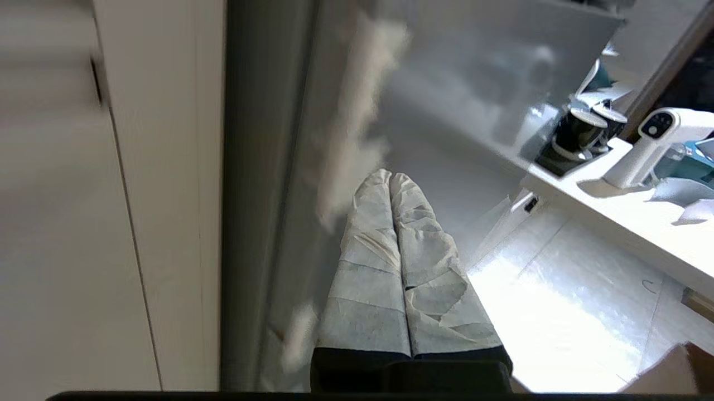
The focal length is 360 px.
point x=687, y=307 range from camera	1753mm
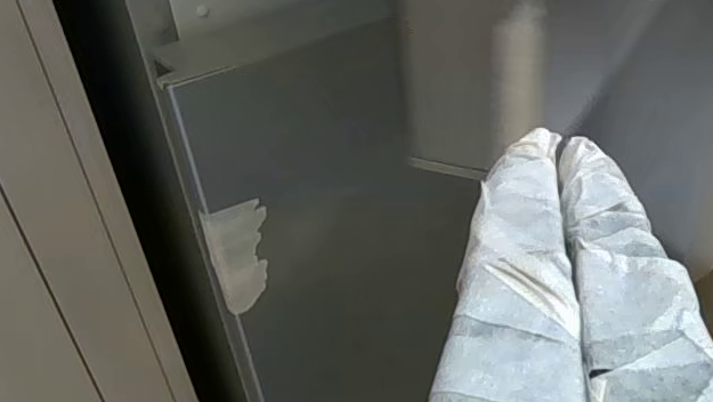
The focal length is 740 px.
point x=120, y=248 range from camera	614mm
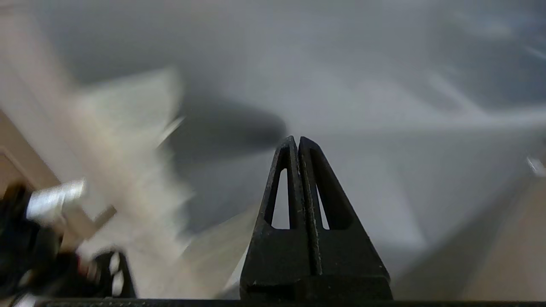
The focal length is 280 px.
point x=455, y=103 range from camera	475mm
